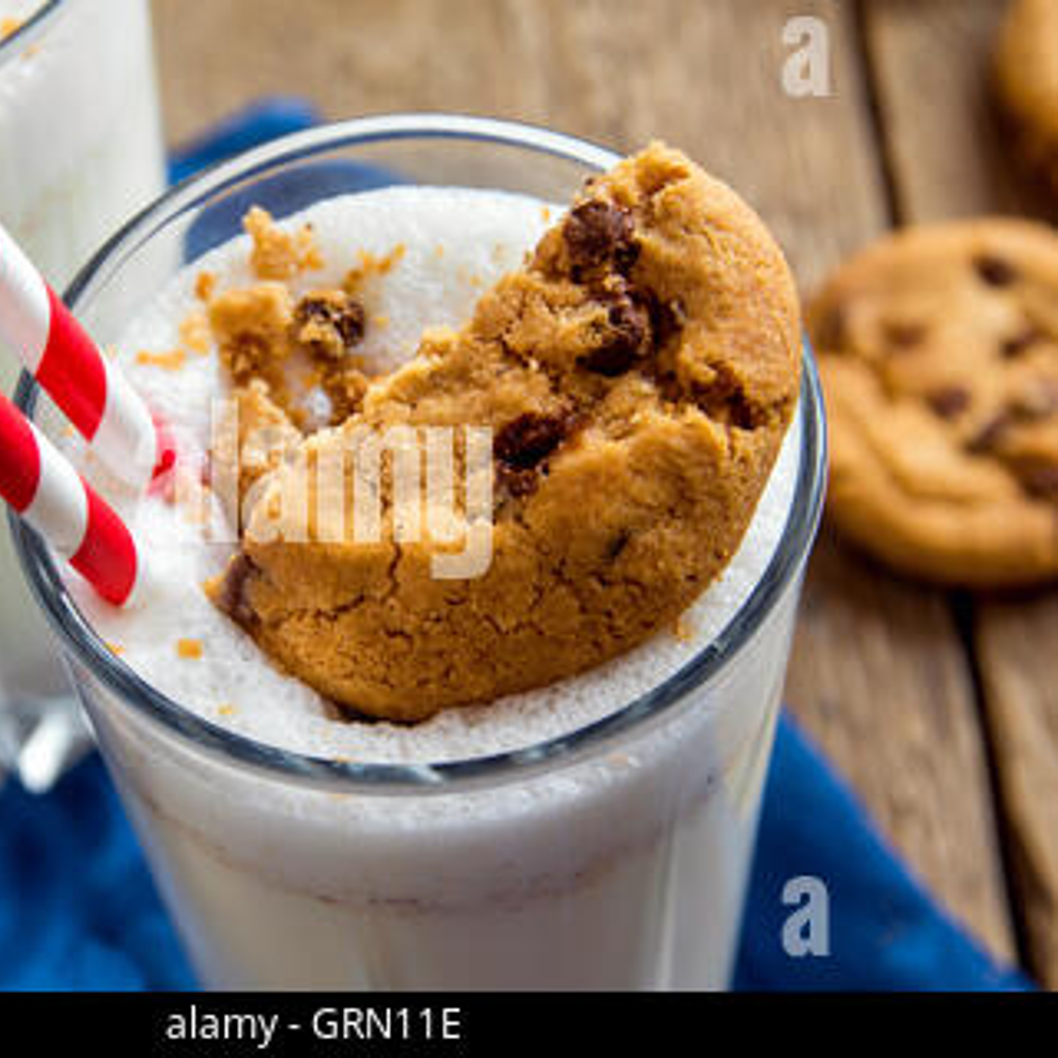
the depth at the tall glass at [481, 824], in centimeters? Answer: 27.6 cm
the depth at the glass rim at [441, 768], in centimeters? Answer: 26.5 cm
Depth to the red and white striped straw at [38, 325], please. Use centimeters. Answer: 27.2 cm
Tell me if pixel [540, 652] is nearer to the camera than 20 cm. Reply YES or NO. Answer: NO
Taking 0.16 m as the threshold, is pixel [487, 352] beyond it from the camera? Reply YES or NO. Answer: YES
